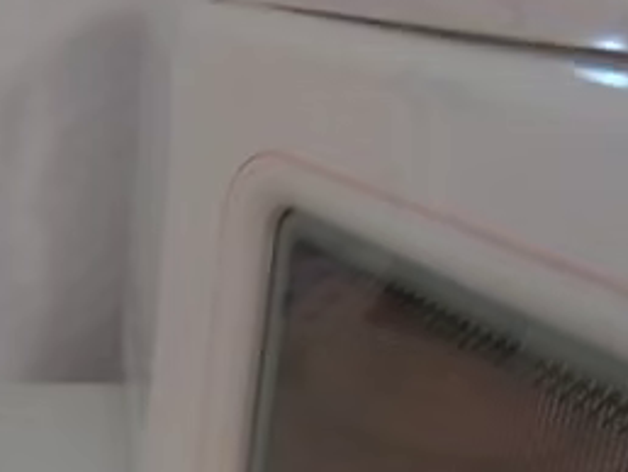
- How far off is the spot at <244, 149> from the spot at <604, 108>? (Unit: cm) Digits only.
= 13.5
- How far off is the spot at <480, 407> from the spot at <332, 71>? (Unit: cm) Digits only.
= 9.8
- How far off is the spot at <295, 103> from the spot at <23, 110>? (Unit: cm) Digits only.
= 40.0
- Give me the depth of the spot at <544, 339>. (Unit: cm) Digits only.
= 21.6
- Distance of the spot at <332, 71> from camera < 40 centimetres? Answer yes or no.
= yes
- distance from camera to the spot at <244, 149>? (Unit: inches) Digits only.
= 12.0
